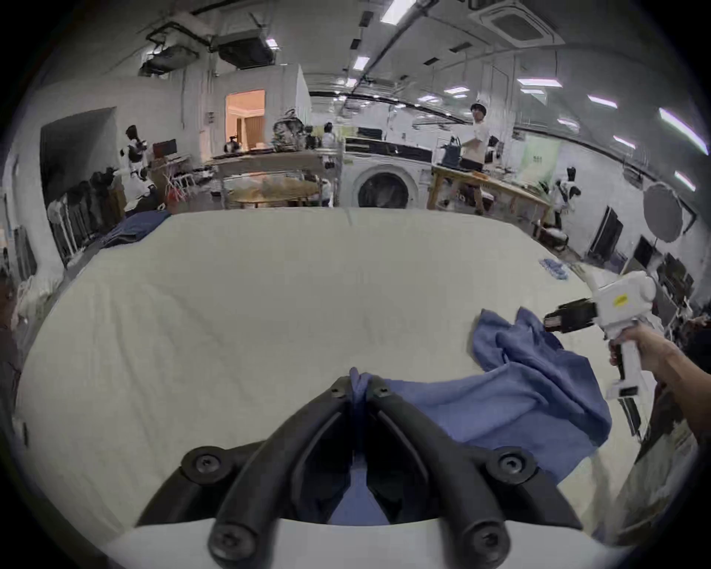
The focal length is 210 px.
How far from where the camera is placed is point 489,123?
417.3cm

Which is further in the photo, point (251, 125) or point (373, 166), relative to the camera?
point (251, 125)

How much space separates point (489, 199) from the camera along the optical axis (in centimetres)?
360.7

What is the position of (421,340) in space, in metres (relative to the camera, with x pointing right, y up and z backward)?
(0.106, -0.089, -0.321)

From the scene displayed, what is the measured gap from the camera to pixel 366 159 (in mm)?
1145

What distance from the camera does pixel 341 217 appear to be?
71.0cm

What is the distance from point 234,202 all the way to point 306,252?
3.951ft

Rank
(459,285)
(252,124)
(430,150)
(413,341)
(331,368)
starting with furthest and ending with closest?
(252,124) > (430,150) > (459,285) > (413,341) > (331,368)

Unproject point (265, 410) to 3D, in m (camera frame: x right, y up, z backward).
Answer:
(-0.107, -0.149, -0.208)

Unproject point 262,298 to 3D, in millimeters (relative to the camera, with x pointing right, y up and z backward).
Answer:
(-167, -23, -354)

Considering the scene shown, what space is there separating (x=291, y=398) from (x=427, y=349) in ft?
0.686

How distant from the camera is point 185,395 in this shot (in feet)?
0.621

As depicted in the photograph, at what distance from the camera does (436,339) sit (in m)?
0.323

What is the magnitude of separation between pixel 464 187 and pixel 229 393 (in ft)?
15.951

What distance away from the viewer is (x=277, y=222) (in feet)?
2.078

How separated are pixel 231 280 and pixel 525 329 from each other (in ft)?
1.963

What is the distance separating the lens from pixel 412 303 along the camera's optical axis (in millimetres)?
386

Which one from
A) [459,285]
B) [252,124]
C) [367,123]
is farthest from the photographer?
[367,123]

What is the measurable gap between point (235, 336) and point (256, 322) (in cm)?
4.1

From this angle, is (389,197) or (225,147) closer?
(389,197)

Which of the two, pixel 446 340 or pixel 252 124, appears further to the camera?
pixel 252 124

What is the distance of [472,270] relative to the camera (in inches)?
19.96

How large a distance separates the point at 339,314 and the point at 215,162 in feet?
4.518
